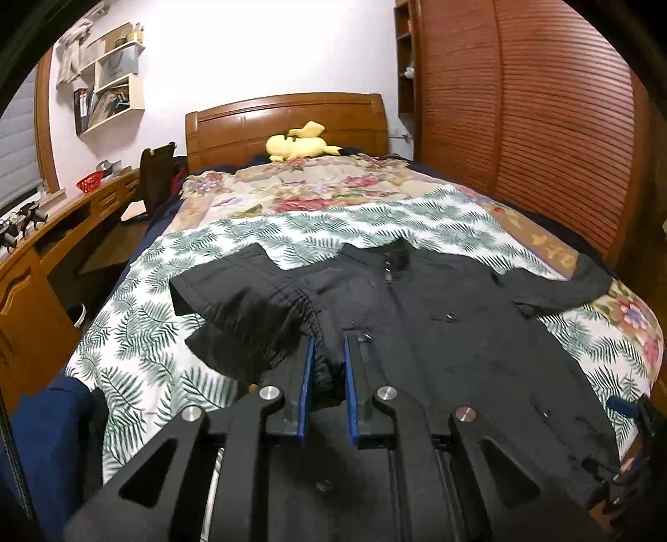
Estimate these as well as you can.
In terms of distance to the camera, which is greater: the point at (543, 270) or the point at (337, 432)?
the point at (543, 270)

Please report the distance between the lens and the point at (236, 389).
0.317 metres

Is the point at (169, 352) at less than 0.6 metres from the camera? True or false?
true

How far off is the point at (150, 247) from the point at (236, 389)?
0.702 metres

